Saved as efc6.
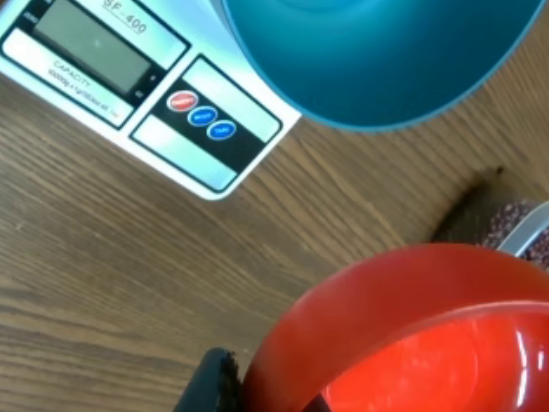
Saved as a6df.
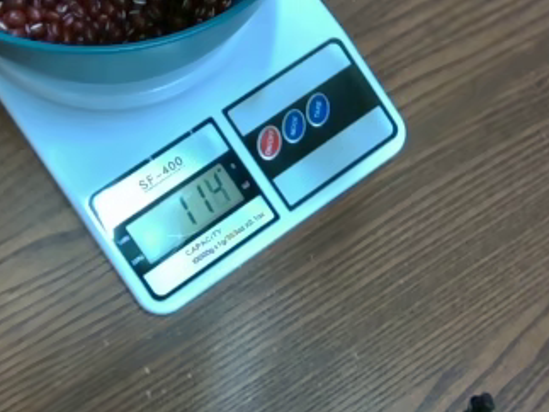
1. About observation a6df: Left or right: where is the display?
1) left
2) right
1
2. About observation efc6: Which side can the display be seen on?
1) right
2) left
2
